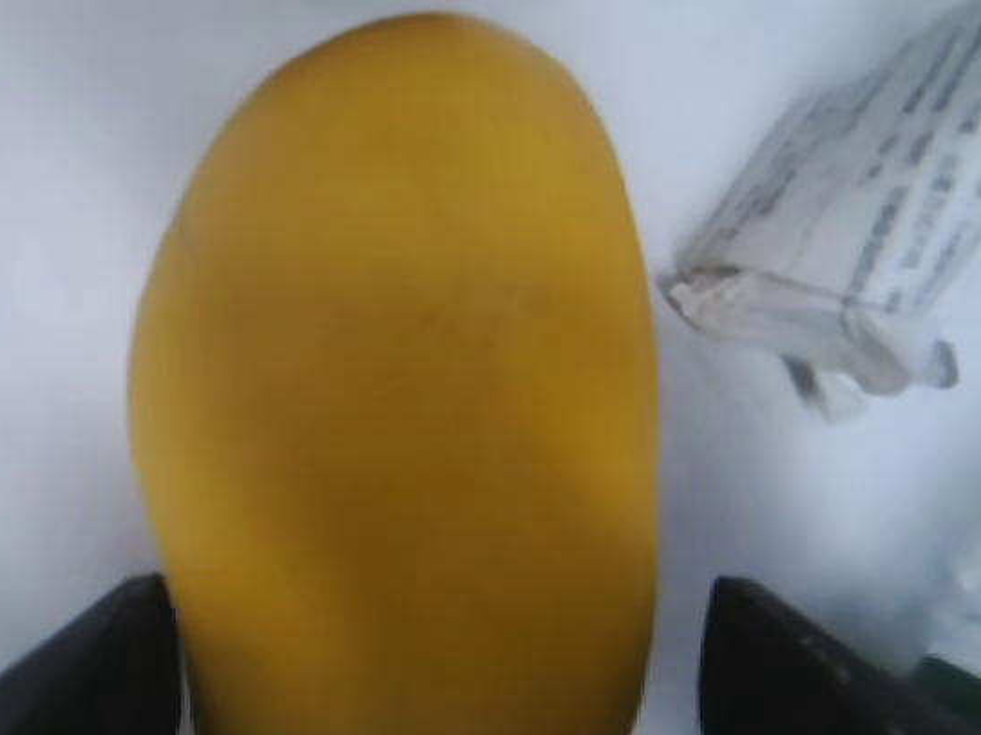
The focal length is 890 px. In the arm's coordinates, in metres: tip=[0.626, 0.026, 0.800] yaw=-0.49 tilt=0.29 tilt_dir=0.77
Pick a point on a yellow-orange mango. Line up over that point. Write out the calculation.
Yellow-orange mango: at (399, 417)
Where the gripper would land: (433, 635)
Error right in the picture ≈ -0.007 m
Error up in the picture ≈ 0.034 m
Picture right, in the arm's axes = (cos(yaw), sin(yaw)) = (cos(-0.49), sin(-0.49)) = (0.882, -0.471)
Picture up, in the arm's axes = (-sin(yaw), cos(yaw)) = (0.471, 0.882)
Move = error right × picture right + error up × picture up = -0.007 × (0.882, -0.471) + 0.034 × (0.471, 0.882) = (0.010, 0.033) m
Goal = tip + move = (0.626, 0.026) + (0.010, 0.033) = (0.636, 0.059) m
Length of the move = √(0.010² + 0.033²) = 0.034 m
Lined up before moving (within 0.02 m)? 0.034 ≥ 0.02, so no
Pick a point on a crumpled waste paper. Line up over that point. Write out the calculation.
Crumpled waste paper: at (851, 236)
Where the gripper would land: (433, 635)
Error right in the picture ≈ 0.053 m
Error up in the picture ≈ 0.054 m
Picture right, in the arm's axes = (cos(yaw), sin(yaw)) = (cos(-0.49), sin(-0.49)) = (0.882, -0.471)
Picture up, in the arm's axes = (-sin(yaw), cos(yaw)) = (0.471, 0.882)
Move = error right × picture right + error up × picture up = 0.053 × (0.882, -0.471) + 0.054 × (0.471, 0.882) = (0.072, 0.023) m
Goal = tip + move = (0.626, 0.026) + (0.072, 0.023) = (0.698, 0.049) m
Length of the move = √(0.072² + 0.023²) = 0.076 m
Lined up before moving (within 0.02 m)? 0.076 ≥ 0.02, so no
